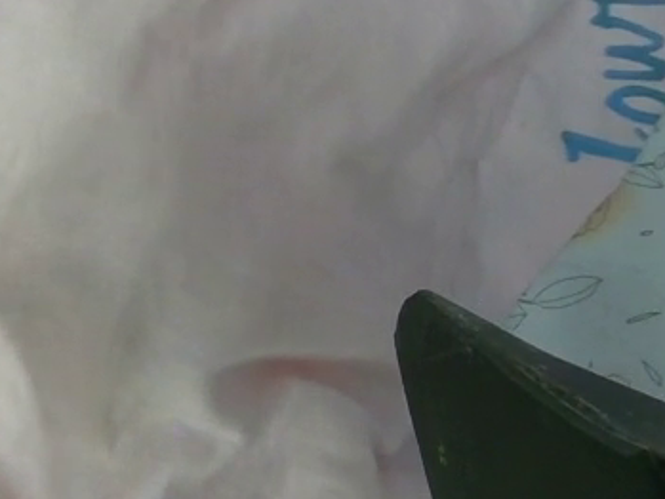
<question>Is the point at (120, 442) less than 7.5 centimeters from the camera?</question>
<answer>No.</answer>
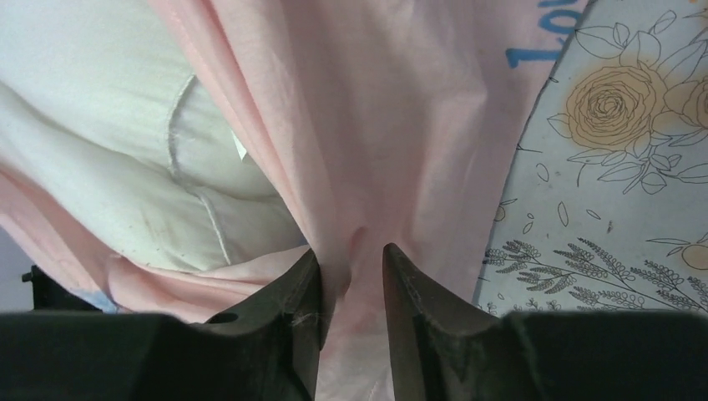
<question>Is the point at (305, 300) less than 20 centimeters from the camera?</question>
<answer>Yes.</answer>
